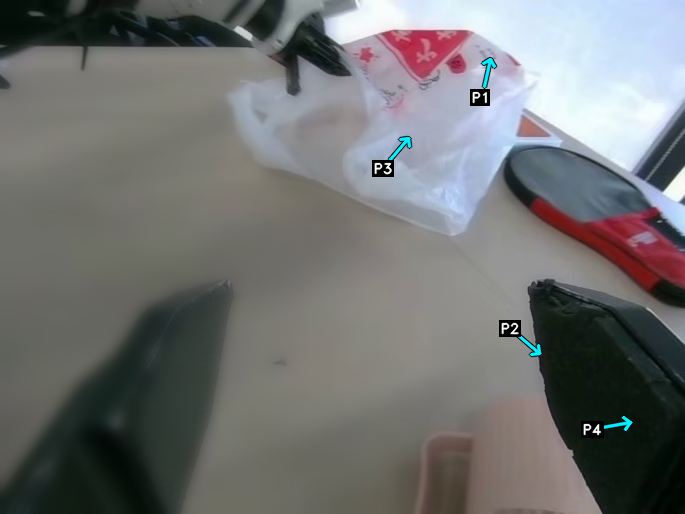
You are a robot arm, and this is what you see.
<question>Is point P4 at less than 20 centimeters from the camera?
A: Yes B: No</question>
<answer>A</answer>
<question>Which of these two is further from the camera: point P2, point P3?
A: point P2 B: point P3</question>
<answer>B</answer>
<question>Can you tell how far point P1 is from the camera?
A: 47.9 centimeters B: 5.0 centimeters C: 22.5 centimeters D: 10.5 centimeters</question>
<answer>A</answer>
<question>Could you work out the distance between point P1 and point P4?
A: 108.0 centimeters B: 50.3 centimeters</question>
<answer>B</answer>
